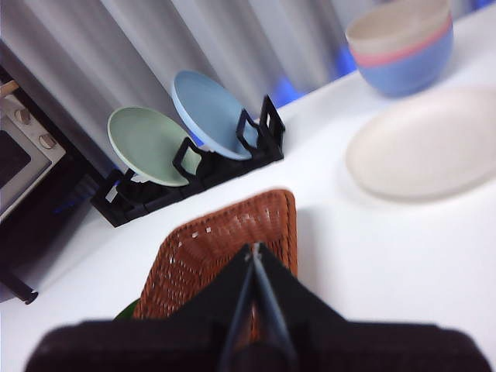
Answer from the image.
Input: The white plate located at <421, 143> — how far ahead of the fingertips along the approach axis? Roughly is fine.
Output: ~34 cm
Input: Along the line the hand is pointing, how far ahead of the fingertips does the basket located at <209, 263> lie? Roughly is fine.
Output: ~30 cm
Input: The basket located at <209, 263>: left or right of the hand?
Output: left
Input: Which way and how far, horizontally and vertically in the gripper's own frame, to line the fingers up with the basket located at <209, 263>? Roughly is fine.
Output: left 6 cm, then down 20 cm
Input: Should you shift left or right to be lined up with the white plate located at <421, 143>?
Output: right
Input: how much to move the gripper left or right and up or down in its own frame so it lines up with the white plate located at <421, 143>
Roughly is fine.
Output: right 22 cm, then down 4 cm
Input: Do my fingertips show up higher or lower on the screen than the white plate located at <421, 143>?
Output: lower
